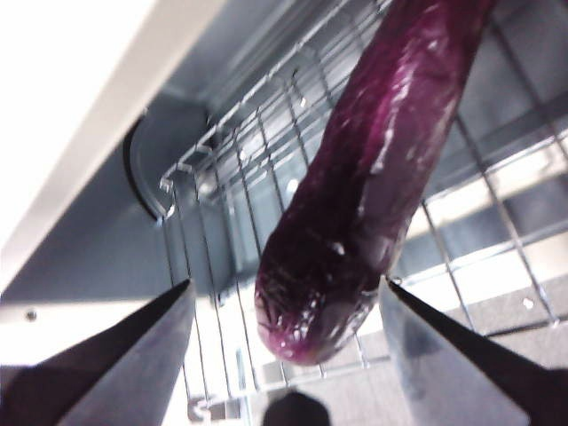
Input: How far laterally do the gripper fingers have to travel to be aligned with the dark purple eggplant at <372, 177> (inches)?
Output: 1.1 in right, roughly.
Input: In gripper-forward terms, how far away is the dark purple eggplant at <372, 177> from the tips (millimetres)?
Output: Looks like 11 mm.
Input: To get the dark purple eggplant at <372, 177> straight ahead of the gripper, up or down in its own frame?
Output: It's up in the gripper's frame.
